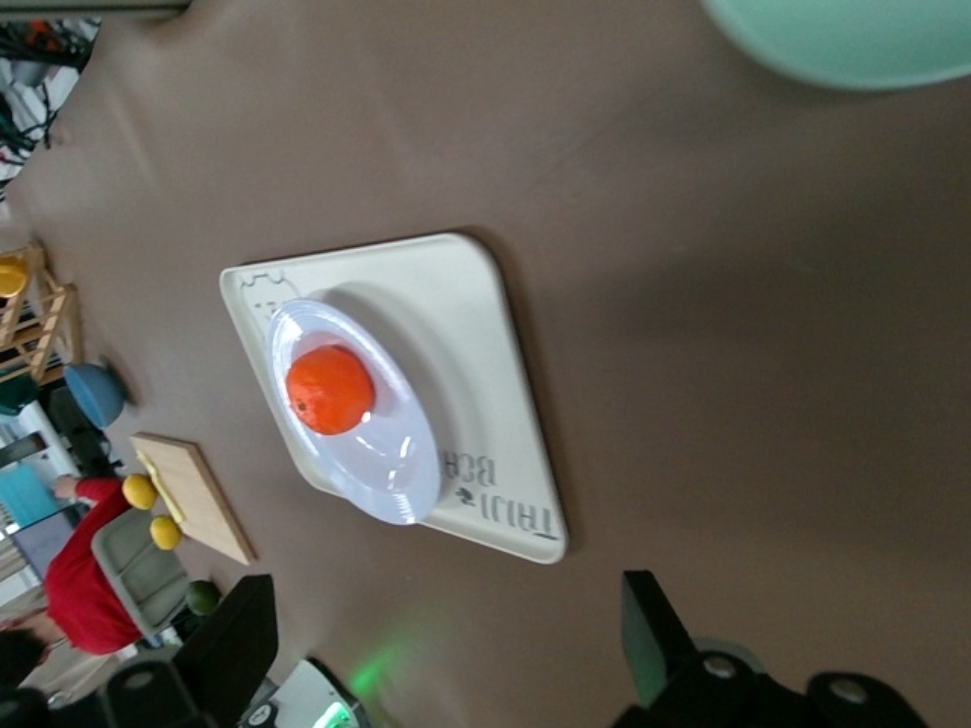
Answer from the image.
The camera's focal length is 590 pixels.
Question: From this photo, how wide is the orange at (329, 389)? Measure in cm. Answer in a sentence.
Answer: The orange at (329, 389) has a width of 7 cm.

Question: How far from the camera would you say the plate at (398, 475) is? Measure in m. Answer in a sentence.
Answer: The range from the camera to the plate at (398, 475) is 0.55 m.

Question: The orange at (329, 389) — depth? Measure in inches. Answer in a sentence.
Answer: The camera is separated from the orange at (329, 389) by 19 in.

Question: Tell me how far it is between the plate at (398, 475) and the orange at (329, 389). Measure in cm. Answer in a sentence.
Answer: The straight-line distance between the plate at (398, 475) and the orange at (329, 389) is 12 cm.

